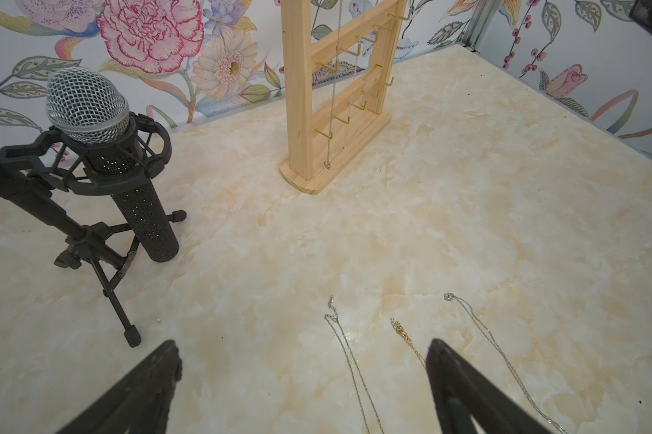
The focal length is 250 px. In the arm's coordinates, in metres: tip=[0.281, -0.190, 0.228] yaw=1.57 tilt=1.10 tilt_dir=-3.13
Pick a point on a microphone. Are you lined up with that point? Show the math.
Microphone: pixel (87, 108)
Where the gripper would land if lowered vertically: (309, 390)
Error right in the image ≈ -0.161 m
Error up in the image ≈ 0.155 m
Image right, in the arm's axes = (cos(yaw), sin(yaw)) = (cos(1.57), sin(1.57)) = (0.001, 1.000)
Image up, in the arm's axes = (-sin(yaw), cos(yaw)) = (-1.000, 0.001)
Move = error right × image right + error up × image up = -0.161 × (0.001, 1.000) + 0.155 × (-1.000, 0.001) = (-0.155, -0.161) m
New position = tip + move = (0.281, -0.190) + (-0.155, -0.161) = (0.126, -0.351) m
Length of the move = √((-0.155)² + (-0.161)²) = 0.223 m
Lined up (within 0.02 m)? 0.223 ≥ 0.02, so no
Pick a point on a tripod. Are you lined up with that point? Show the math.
Tripod: pixel (34, 194)
Where the gripper would land if lowered vertically: (309, 390)
Error right in the image ≈ -0.235 m
Error up in the image ≈ 0.125 m
Image right, in the arm's axes = (cos(yaw), sin(yaw)) = (cos(1.57), sin(1.57)) = (0.001, 1.000)
Image up, in the arm's axes = (-sin(yaw), cos(yaw)) = (-1.000, 0.001)
Move = error right × image right + error up × image up = -0.235 × (0.001, 1.000) + 0.125 × (-1.000, 0.001) = (-0.125, -0.235) m
New position = tip + move = (0.281, -0.190) + (-0.125, -0.235) = (0.156, -0.425) m
Length of the move = √((-0.125)² + (-0.235)²) = 0.266 m
Lined up (within 0.02 m)? 0.266 ≥ 0.02, so no
